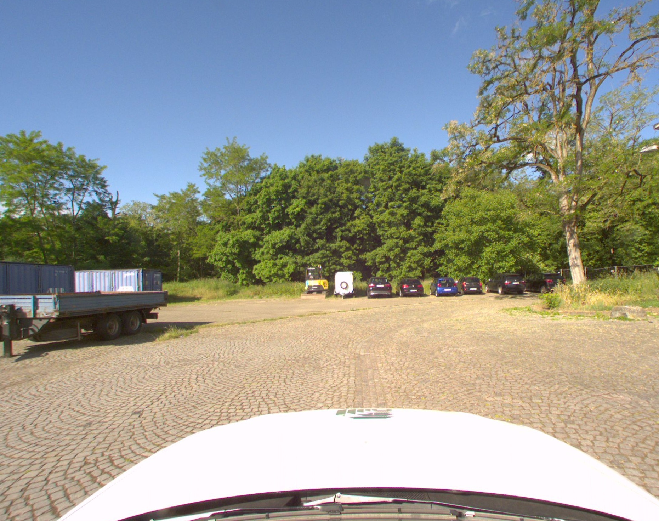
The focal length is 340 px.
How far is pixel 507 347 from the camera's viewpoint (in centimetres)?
641

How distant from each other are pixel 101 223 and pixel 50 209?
3.92 m

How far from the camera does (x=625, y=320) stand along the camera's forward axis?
848 cm

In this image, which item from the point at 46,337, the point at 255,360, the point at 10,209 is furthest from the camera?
the point at 10,209

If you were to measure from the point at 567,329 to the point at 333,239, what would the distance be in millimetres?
35037

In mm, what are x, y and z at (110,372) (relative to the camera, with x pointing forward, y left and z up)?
(6536, 3944, -2022)

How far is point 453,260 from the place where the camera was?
3774 cm

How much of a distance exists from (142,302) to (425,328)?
9.15 m

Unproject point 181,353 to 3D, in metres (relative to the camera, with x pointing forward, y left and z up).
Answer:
(7.74, 3.21, -2.02)

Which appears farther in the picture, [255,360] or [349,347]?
[349,347]

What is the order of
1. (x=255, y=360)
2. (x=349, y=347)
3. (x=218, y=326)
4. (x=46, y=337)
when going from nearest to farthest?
(x=255, y=360)
(x=349, y=347)
(x=46, y=337)
(x=218, y=326)

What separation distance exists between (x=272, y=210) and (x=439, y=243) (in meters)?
19.2

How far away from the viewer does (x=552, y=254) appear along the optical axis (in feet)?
145

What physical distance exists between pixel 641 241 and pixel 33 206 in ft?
187

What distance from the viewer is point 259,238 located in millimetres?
41391

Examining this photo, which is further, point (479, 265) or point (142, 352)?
point (479, 265)

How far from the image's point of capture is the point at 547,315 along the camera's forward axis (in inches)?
466

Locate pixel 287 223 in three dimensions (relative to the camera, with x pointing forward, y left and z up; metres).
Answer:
(44.19, 5.07, 4.54)

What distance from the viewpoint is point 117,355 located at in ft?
27.2

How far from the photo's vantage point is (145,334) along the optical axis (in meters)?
11.5

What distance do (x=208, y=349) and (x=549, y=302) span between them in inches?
473

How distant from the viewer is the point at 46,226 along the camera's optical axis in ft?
115
